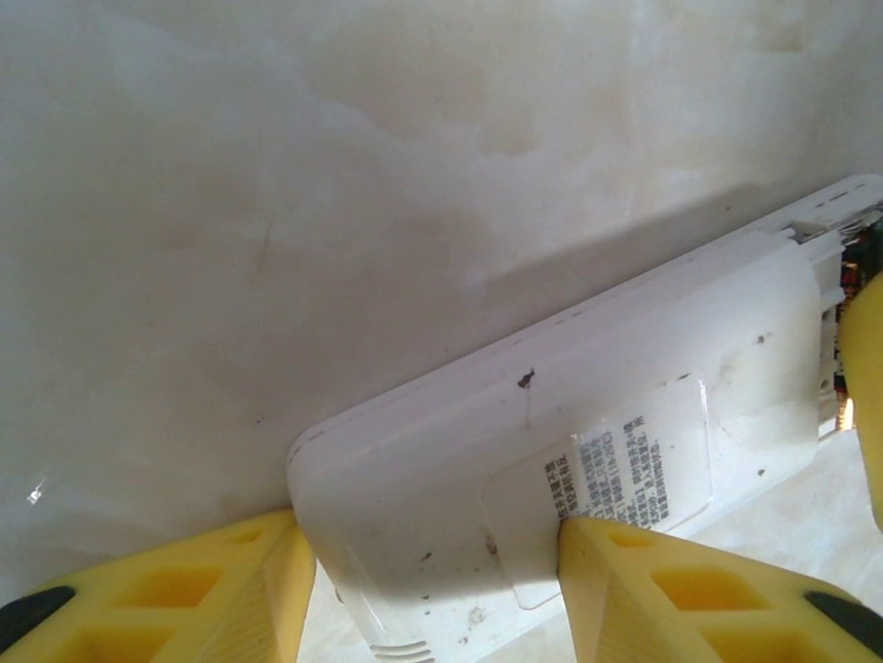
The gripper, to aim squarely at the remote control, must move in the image up.
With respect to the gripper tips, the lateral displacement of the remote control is 2 cm to the right.
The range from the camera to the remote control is 8 cm.
